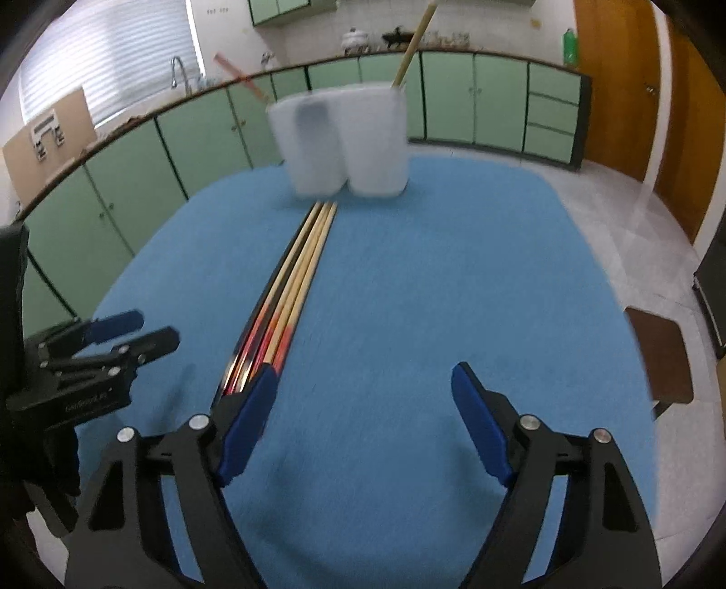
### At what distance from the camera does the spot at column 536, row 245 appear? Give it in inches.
8.5 in

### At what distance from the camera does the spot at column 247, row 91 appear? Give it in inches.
50.8 in

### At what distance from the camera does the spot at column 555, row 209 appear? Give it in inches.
10.1 in

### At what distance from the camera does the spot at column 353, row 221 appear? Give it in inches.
10.6 in

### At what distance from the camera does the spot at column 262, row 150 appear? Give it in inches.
63.0 in

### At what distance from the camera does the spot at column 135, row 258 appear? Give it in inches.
12.0 in

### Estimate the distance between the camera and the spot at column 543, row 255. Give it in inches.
8.1 in

